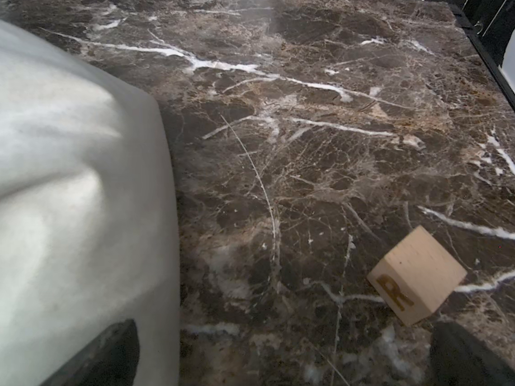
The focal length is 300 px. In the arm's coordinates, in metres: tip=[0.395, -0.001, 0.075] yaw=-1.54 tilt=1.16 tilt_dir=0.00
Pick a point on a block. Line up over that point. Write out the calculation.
Block: pixel (416, 275)
Going straight down, the gripper lands at: (272, 368)
Error right in the picture ~ 0.068 m
Error up in the picture ~ 0.033 m
Picture right, in the arm's axes = (cos(yaw), sin(yaw)) = (cos(-1.54), sin(-1.54)) = (0.031, -1.000)
Picture up, in the arm's axes = (-sin(yaw), cos(yaw)) = (1.000, 0.031)
Move = error right * picture right + error up * picture up = 0.068 * (0.031, -1.000) + 0.033 * (1.000, 0.031) = (0.035, -0.067) m
Target = tip + move = (0.395, -0.001) + (0.035, -0.067) = (0.430, -0.068) m
Length of the move = sqrt(0.035**2 + (-0.067)**2) = 0.076 m
Lined up before the move (within 0.02 m)? 0.076 >= 0.02, so no
